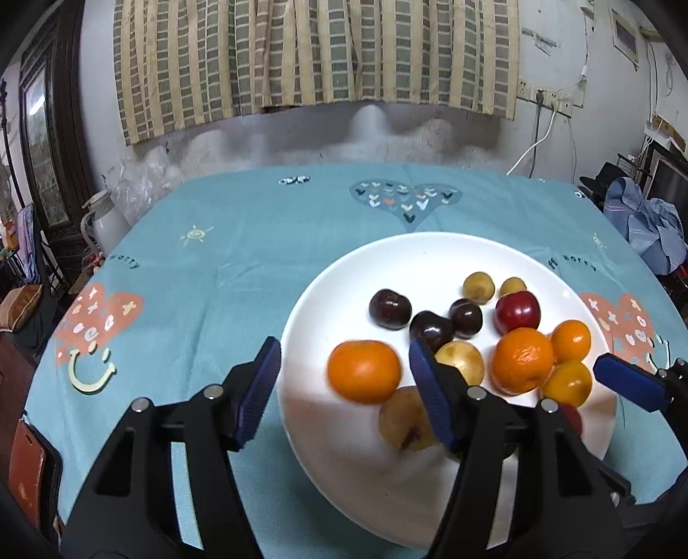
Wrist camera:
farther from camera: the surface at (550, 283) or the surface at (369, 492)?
The surface at (550, 283).

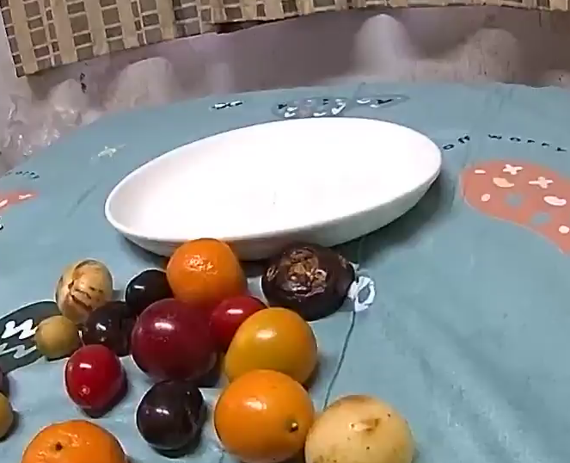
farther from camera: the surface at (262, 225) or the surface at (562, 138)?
The surface at (562, 138).

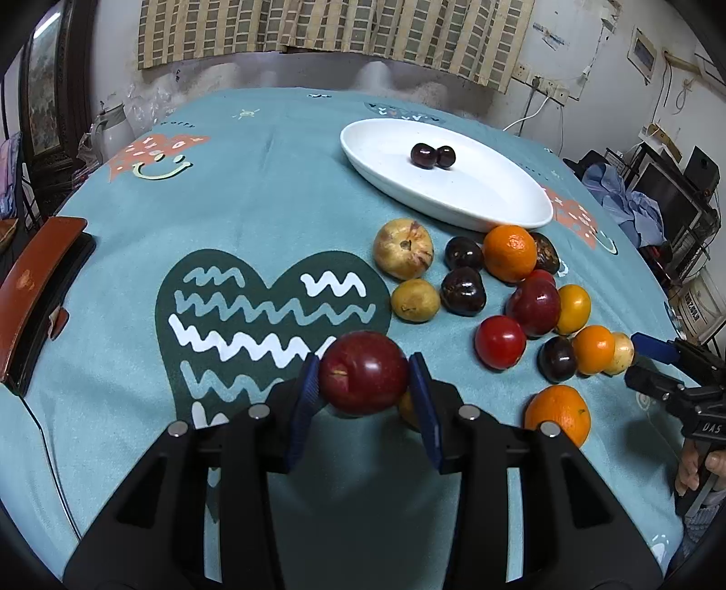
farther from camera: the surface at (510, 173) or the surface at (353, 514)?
The surface at (510, 173).

